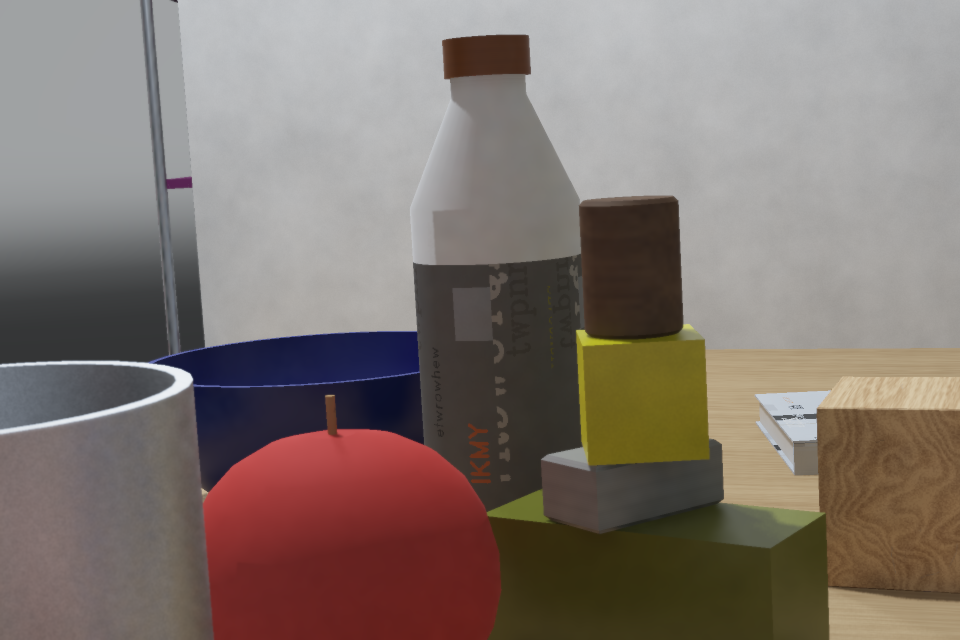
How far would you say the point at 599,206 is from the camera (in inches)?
16.55

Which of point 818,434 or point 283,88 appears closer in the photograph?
point 818,434

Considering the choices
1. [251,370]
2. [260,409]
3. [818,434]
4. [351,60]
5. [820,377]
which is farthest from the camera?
[351,60]

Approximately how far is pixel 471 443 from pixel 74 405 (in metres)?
0.206

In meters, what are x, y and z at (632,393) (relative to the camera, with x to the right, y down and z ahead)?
(0.043, 0.021, 0.418)

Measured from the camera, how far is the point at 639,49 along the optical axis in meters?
1.018

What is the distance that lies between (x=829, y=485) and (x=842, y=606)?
0.040 meters

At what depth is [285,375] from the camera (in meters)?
0.705

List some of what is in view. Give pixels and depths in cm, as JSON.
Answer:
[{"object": "cube", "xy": [643, 398], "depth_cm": 41.8}, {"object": "cylinder", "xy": [631, 267], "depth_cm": 41.9}]

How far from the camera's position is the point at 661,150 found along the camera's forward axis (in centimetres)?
102.2

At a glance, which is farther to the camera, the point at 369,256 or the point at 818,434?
the point at 369,256

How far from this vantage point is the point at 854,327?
0.994 m

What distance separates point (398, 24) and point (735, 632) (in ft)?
2.432

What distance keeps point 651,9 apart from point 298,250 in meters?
0.319

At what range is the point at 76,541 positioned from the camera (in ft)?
0.810

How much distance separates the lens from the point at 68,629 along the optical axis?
0.247 meters

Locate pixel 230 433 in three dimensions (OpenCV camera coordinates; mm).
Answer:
(-95, 43, 572)

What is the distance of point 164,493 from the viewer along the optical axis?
0.263 metres
